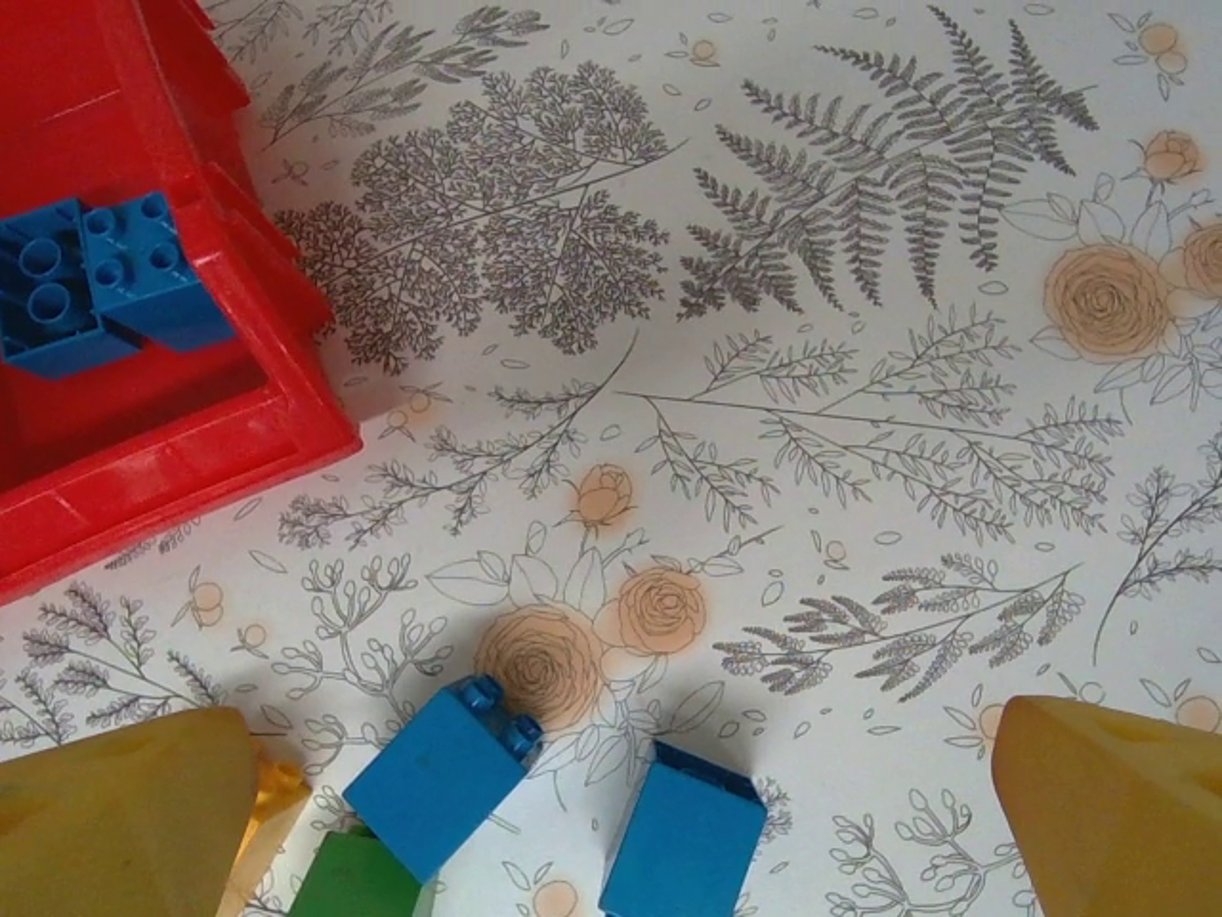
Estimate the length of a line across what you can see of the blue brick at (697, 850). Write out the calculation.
Actual size ≈ 3.1 cm
Edges: (628, 826), (746, 868)
Size in the image = √((746 - 628)² + (868 - 826)²) = 125 px
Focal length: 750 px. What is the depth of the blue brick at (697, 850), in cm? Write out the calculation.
Distance = focal length × actual size / size in the image = 750 × 3.1 / 125 = 18.6 cm
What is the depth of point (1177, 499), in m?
0.227
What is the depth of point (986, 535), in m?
0.228
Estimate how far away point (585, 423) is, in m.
0.240
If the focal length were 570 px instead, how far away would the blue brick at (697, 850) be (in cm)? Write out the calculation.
Distance = focal length × actual size / size in the image = 570 × 3.1 / 125 = 14.1 cm
